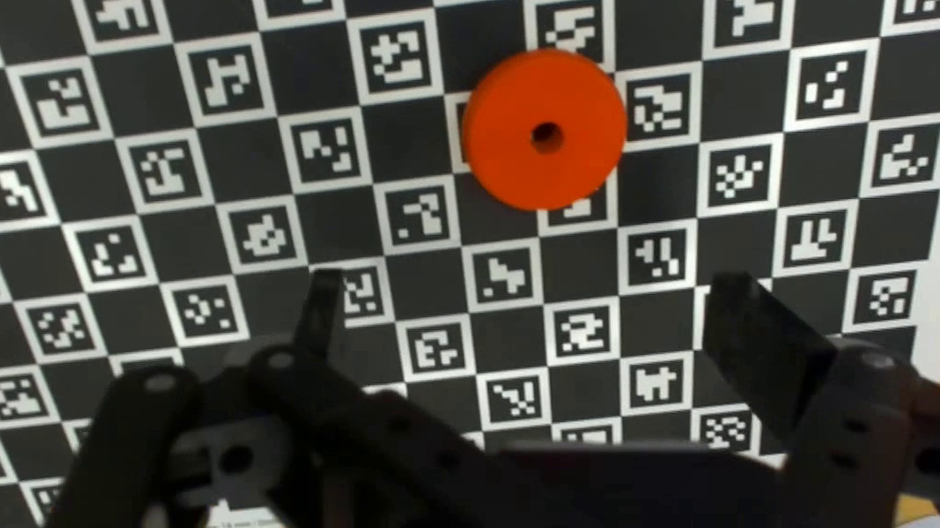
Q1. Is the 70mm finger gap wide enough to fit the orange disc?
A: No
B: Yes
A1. B: Yes

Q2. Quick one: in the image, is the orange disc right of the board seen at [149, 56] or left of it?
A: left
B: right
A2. B: right

